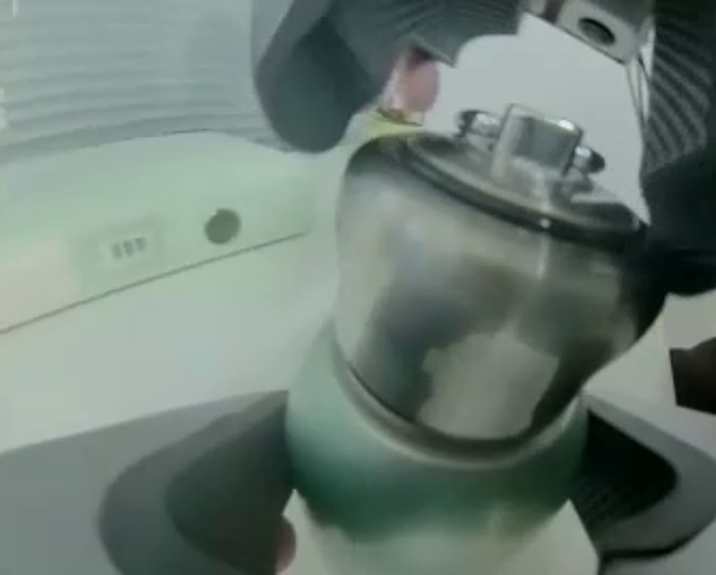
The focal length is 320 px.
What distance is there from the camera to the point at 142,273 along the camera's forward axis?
216 mm

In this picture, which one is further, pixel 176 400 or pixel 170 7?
pixel 170 7

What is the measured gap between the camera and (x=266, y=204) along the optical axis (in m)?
0.259

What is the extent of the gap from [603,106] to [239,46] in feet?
2.400

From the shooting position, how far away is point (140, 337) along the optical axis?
187 mm

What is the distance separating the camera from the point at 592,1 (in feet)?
0.211

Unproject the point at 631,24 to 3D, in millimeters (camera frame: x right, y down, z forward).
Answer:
(91, -89, 63)

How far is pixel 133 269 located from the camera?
210 mm

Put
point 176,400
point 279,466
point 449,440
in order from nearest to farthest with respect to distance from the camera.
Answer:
point 449,440 → point 279,466 → point 176,400

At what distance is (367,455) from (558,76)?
84.1 centimetres

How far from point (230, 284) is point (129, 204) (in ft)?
0.285

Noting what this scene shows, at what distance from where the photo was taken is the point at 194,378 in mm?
173

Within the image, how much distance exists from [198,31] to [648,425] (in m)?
0.560

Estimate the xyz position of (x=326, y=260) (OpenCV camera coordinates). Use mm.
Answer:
(-26, -22, 274)

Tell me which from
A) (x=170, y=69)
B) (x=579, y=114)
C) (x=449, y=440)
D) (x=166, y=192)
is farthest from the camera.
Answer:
(x=579, y=114)

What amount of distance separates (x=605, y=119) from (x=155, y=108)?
0.836 m

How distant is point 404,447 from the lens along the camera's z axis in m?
0.076

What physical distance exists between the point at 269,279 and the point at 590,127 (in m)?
0.727

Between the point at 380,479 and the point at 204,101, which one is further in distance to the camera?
the point at 204,101

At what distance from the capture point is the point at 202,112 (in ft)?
1.375

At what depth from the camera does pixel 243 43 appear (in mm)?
398

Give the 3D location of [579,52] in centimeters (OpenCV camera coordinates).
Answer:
(49.9, -54.2, 51.2)
